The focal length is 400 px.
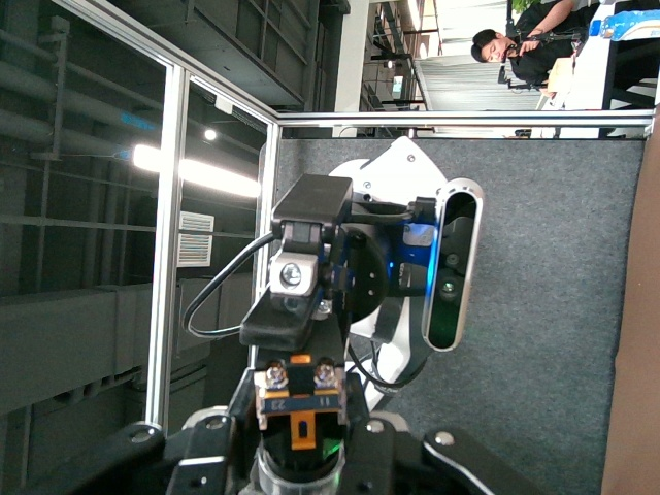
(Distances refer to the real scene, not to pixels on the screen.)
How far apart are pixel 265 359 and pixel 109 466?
52 millimetres

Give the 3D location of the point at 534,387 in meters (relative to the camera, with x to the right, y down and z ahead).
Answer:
(0.640, 0.437, 1.254)

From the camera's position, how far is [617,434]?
1.10 m

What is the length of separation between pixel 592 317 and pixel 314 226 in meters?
1.32

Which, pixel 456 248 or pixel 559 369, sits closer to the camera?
pixel 456 248

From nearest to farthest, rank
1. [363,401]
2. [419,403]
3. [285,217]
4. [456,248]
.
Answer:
[363,401] → [285,217] → [456,248] → [419,403]

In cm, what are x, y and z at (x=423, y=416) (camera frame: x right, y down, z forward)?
(31.5, 57.9, 138.0)

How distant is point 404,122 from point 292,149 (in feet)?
1.52

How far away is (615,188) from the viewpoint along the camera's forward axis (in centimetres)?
116.8

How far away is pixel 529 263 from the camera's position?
126.8cm

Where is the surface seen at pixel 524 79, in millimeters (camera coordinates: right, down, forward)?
(1323, -1169, 2728)

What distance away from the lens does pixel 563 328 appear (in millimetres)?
1226

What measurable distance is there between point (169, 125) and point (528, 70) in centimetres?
250.6

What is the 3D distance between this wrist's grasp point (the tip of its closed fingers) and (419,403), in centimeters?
135.1

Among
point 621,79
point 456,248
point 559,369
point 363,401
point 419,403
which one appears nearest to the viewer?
point 363,401

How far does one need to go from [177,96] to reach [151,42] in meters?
0.12

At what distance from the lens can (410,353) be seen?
0.38 meters

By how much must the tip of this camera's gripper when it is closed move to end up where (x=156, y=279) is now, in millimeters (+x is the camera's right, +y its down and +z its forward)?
(-434, 17, 839)

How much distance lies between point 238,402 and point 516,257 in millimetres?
1310

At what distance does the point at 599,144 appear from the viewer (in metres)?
1.18

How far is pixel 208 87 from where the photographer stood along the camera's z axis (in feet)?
3.69

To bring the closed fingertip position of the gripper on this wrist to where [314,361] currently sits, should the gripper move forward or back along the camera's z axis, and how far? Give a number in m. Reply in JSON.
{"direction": "back", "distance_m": 0.030}

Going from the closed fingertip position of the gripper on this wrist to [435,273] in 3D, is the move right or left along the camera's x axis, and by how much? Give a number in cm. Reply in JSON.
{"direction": "right", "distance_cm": 7.7}

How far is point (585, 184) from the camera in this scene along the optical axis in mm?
1202

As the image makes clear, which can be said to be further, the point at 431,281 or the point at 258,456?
the point at 431,281

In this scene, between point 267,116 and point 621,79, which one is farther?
point 621,79

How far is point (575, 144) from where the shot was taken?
120.8 centimetres
